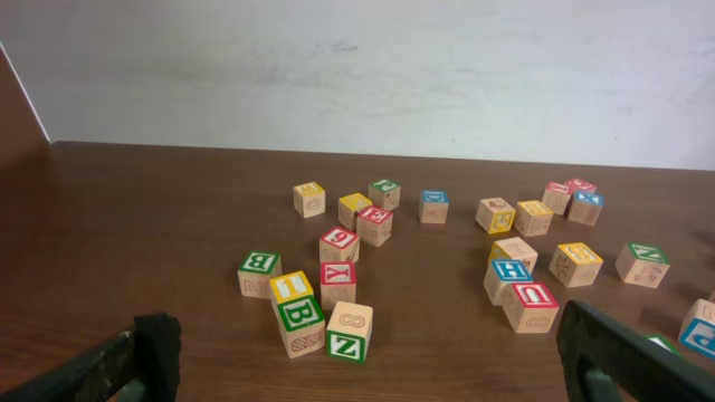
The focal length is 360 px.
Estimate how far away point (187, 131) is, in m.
0.62
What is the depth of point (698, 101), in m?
0.57
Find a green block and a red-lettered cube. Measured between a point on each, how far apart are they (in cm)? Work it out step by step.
Green block: pixel (346, 345), depth: about 27.0 cm
Red-lettered cube: pixel (530, 306), depth: about 29.5 cm
Offset across the image: about 15.1 cm
Depth offset = 29.5 - 27.0 = 2.5 cm
Distance = sqrt(offset across the image^2 + depth offset^2) = sqrt(15.1^2 + 2.5^2) = 15.3 cm
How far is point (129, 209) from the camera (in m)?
0.46
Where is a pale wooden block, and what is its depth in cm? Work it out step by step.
Position in the image: (641, 261)
Edges: (638, 284), (646, 244)
Apparent size = sqrt((646 - 638)^2 + (284 - 244)^2) = 41 px
True size: about 4.1 cm
Depth = focal length * true size / apparent size = 360 * 4.1 / 41 = 36.0 cm
